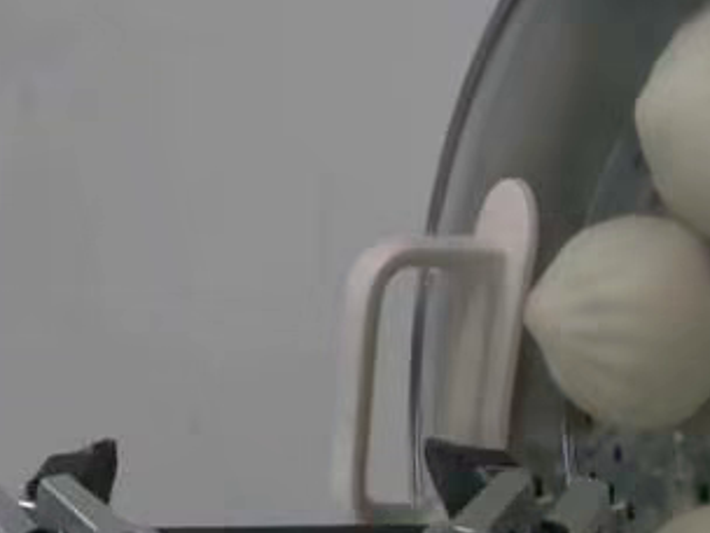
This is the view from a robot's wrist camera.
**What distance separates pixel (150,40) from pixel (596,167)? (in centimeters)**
32.5

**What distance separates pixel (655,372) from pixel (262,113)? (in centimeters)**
34.6

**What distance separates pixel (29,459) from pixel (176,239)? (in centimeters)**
19.0

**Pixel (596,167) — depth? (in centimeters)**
33.2

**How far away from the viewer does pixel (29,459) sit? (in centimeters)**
51.8

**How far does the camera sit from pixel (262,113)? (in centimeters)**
53.8

